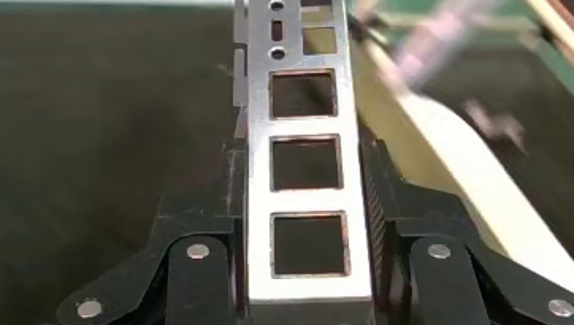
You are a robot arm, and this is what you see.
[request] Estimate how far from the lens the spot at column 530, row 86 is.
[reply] 150 centimetres
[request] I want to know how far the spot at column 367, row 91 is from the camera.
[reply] 46 centimetres
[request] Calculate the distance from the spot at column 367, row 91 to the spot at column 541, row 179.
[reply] 96 centimetres
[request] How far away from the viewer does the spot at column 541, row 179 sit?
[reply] 132 centimetres
